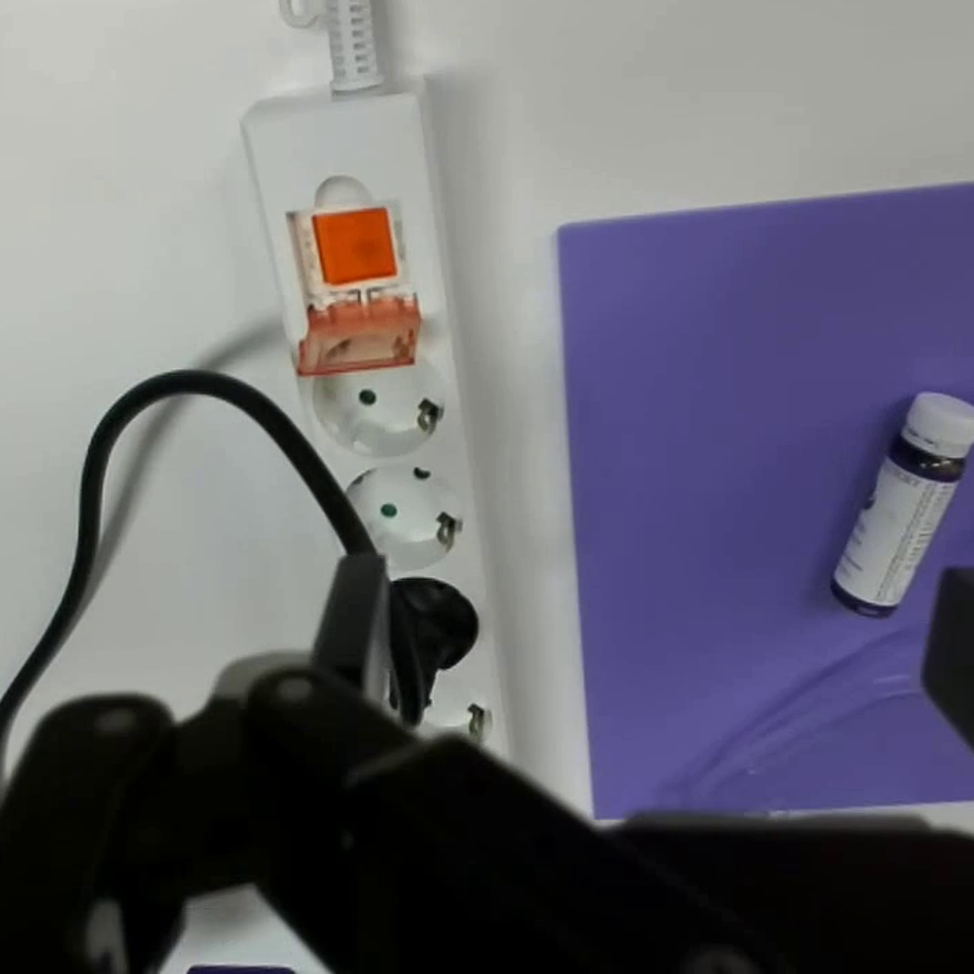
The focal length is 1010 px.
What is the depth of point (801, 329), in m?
0.339
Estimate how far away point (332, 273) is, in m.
0.297
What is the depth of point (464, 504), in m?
0.337
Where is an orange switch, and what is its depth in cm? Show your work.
Position in the image: (354, 234)
Endpoints: (319, 251), (393, 241)
Apparent size = √((393 − 319)² + (251 − 241)²) = 75 px
Actual size ≈ 2.2 cm
Depth = focal length × actual size ÷ apparent size = 1010 × 2.2 ÷ 75 = 29.6 cm
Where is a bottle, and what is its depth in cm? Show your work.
Position in the image: (925, 459)
Endpoints: (855, 612), (955, 398)
Apparent size = √((955 − 855)² + (612 − 398)²) = 236 px
Actual size ≈ 8.3 cm
Depth = focal length × actual size ÷ apparent size = 1010 × 8.3 ÷ 236 = 35.5 cm
